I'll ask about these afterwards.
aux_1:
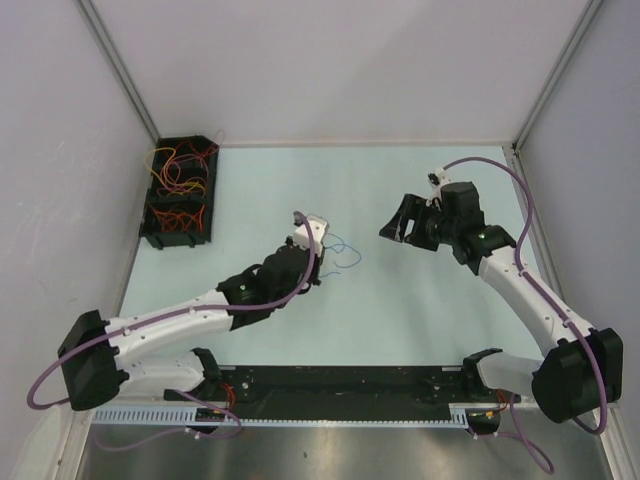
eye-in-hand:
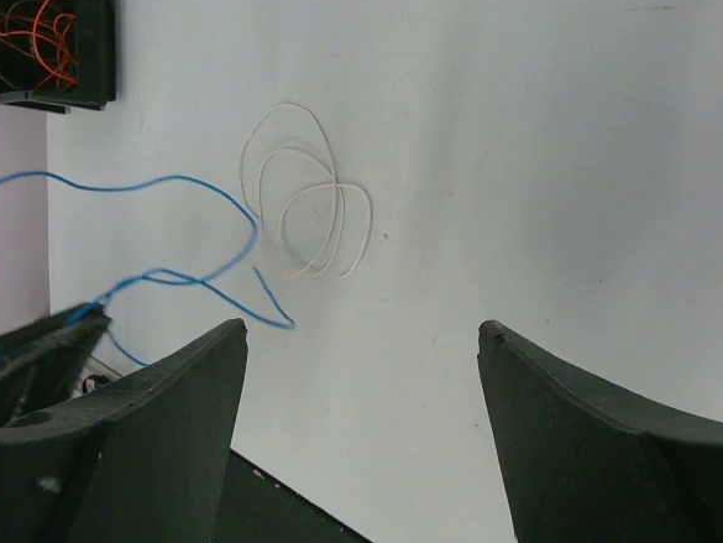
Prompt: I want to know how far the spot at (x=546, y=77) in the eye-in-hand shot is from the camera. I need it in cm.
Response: 27

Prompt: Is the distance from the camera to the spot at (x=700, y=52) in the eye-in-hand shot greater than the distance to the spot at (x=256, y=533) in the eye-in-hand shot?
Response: no

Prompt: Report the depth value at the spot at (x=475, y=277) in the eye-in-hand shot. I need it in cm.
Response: 31

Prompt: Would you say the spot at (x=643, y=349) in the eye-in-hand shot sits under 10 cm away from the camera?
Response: no

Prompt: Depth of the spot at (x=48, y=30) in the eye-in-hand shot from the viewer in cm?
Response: 53

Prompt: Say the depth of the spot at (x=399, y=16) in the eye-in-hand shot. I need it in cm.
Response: 33

